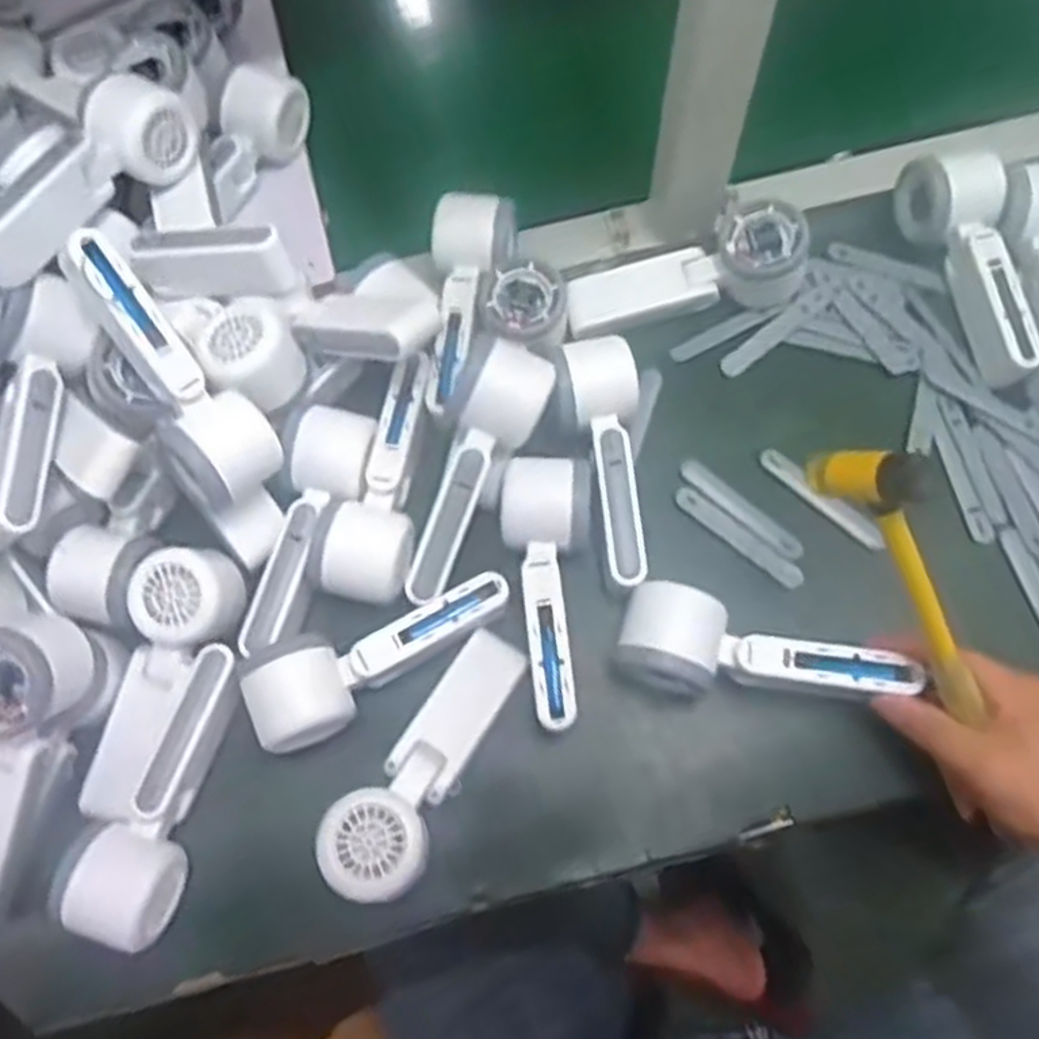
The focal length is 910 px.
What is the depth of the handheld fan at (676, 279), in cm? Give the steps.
Endpoints: (566, 285), (810, 247)
True size ≈ 17.2 cm
Apparent size = sqrt((810 - 566)^2 + (285 - 247)^2) = 247 px
Distance from the camera = focal length * true size / apparent size = 910 * 17.2 / 247 = 63.4 cm
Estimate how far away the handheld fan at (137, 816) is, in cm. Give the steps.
Endpoints: (215, 643), (121, 952)
True size ≈ 18.4 cm
Apparent size = sqrt((215 - 121)^2 + (952 - 643)^2) = 323 px
Distance from the camera = focal length * true size / apparent size = 910 * 18.4 / 323 = 51.8 cm
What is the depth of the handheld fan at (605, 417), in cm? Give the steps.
Endpoints: (607, 335), (616, 589)
True size ≈ 16.2 cm
Apparent size = sqrt((616 - 607)^2 + (589 - 335)^2) = 254 px
Distance from the camera = focal length * true size / apparent size = 910 * 16.2 / 254 = 58.0 cm
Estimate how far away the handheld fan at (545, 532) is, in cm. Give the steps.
Endpoints: (543, 457), (543, 728)
True size ≈ 16.6 cm
Apparent size = 728 - 457 = 271 px
Distance from the camera = focal length * true size / apparent size = 910 * 16.6 / 271 = 55.7 cm
